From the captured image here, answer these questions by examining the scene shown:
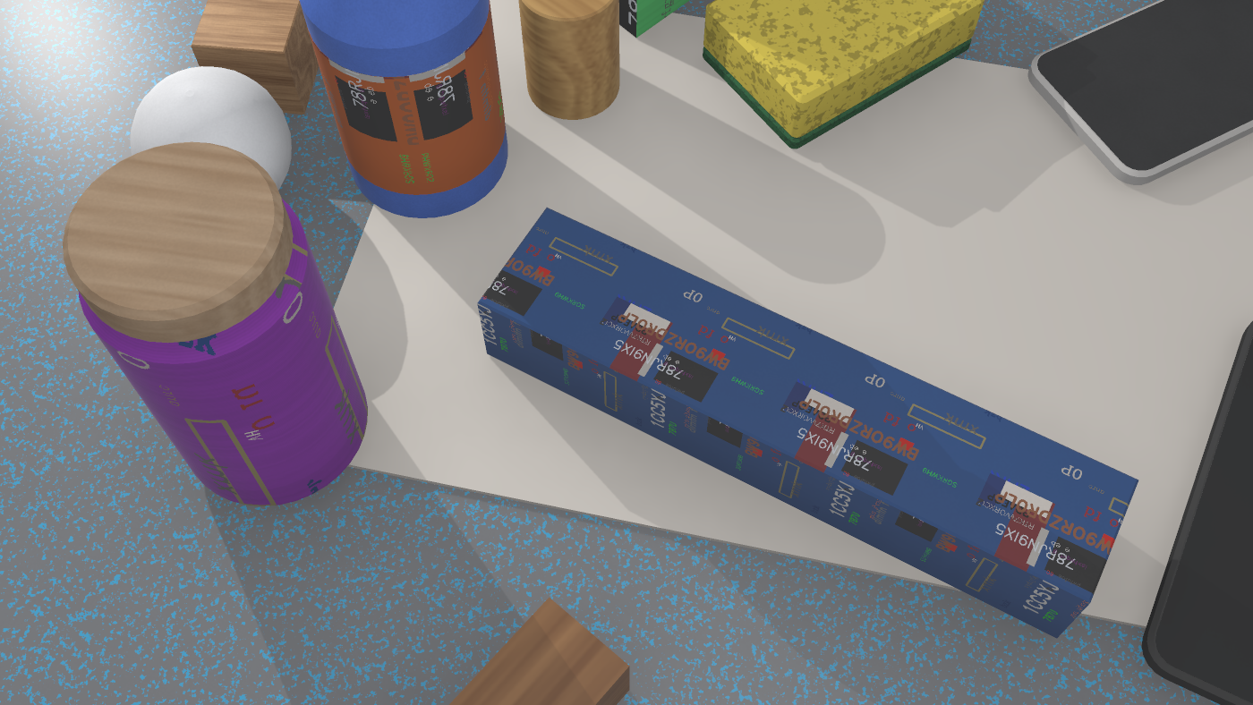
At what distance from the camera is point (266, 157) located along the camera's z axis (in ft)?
1.529

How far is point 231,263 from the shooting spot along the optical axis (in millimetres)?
339

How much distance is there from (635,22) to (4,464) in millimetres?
292

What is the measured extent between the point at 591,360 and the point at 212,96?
16.5 centimetres

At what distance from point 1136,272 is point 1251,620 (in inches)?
5.37

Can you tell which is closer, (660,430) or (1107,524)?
(1107,524)

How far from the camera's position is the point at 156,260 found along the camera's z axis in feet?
1.113

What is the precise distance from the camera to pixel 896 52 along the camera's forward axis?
0.500 m

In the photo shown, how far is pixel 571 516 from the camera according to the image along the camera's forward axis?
43.7 cm

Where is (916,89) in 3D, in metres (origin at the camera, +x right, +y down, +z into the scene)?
(0.118, -0.107, 0.527)

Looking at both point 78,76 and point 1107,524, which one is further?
point 78,76

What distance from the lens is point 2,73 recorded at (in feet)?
1.754

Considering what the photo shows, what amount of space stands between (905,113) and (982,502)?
0.187 metres

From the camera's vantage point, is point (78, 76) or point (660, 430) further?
point (78, 76)

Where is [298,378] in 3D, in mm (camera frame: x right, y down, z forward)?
(-96, 8, 379)

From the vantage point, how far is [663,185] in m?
0.503

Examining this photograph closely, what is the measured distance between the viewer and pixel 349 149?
0.478 metres
